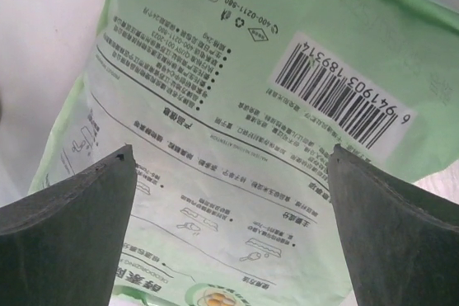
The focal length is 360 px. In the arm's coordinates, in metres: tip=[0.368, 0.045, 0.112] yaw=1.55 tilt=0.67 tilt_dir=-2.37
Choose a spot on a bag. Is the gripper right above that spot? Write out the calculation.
Bag: pixel (273, 57)
Where the gripper would land: (282, 104)
Offset right in the picture ≈ -0.009 m
Offset up in the picture ≈ 0.025 m
Picture right, in the arm's axes = (cos(yaw), sin(yaw)) = (cos(1.55), sin(1.55)) = (0.021, 1.000)
Picture up, in the arm's axes = (-sin(yaw), cos(yaw)) = (-1.000, 0.021)
Move = offset right · picture right + offset up · picture up = -0.009 · (0.021, 1.000) + 0.025 · (-1.000, 0.021) = (-0.025, -0.008) m
New position = tip + move = (0.368, 0.045) + (-0.025, -0.008) = (0.343, 0.037) m
Distance to move = √((-0.025)² + (-0.008)²) = 0.026 m
Lined up (within 0.02 m)? 0.026 ≥ 0.02, so no
